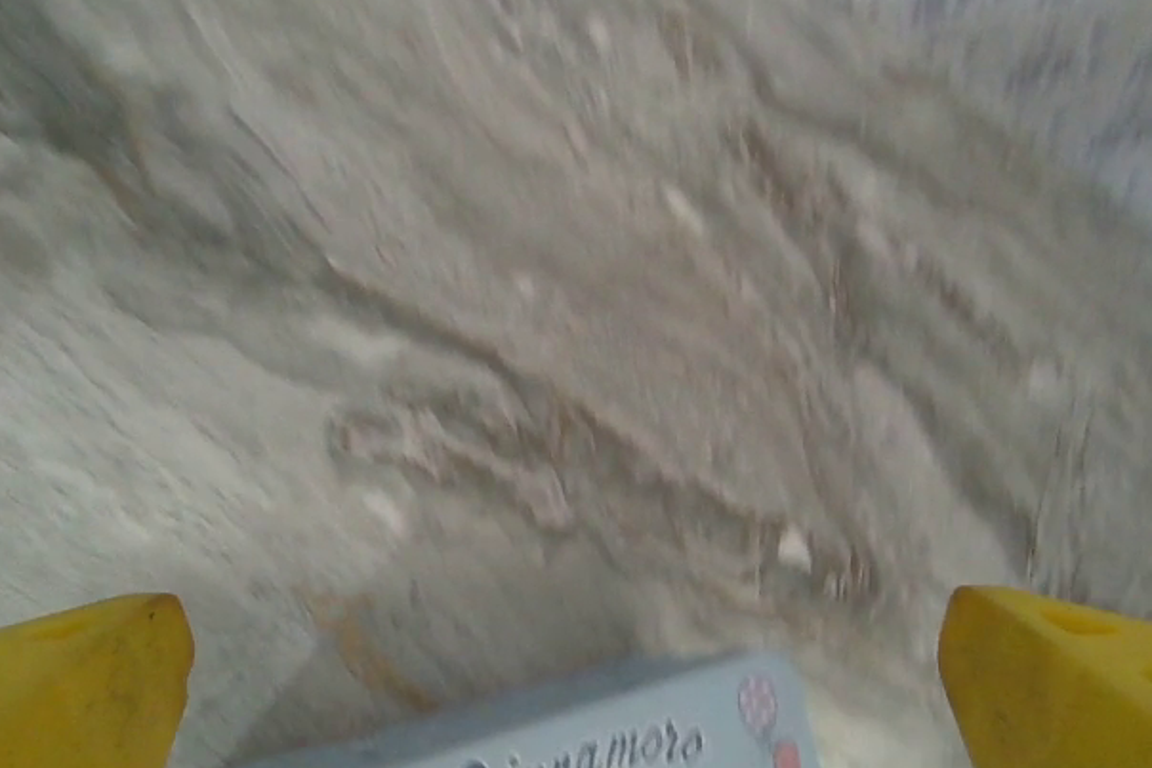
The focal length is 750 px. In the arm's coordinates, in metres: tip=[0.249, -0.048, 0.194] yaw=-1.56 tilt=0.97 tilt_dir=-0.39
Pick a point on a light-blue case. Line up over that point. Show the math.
Light-blue case: at (561, 740)
Going straight down, the gripper lands at: (283, 660)
Error right in the image ≈ 0.060 m
Error up in the image ≈ -0.021 m
Image right, in the arm's axes = (cos(yaw), sin(yaw)) = (cos(-1.56), sin(-1.56)) = (0.011, -1.000)
Image up, in the arm's axes = (-sin(yaw), cos(yaw)) = (1.000, 0.011)
Move = error right · image right + error up · image up = 0.060 · (0.011, -1.000) + (-0.021) · (1.000, 0.011) = (-0.020, -0.060) m
New position = tip + move = (0.249, -0.048) + (-0.020, -0.060) = (0.229, -0.108) m
Distance to move = √((-0.020)² + (-0.060)²) = 0.063 m
Lined up to begin with (within 0.02 m)? 0.063 ≥ 0.02, so no
